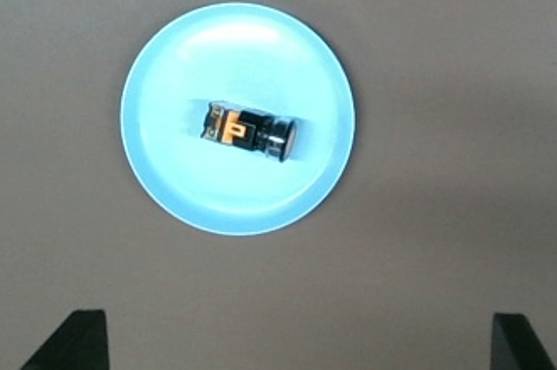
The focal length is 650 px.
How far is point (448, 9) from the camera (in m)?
0.527
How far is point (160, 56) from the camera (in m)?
0.527
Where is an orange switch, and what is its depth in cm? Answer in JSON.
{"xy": [249, 132], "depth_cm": 49.9}
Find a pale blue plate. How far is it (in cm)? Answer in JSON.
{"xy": [170, 167], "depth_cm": 53.7}
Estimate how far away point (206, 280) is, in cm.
54.9
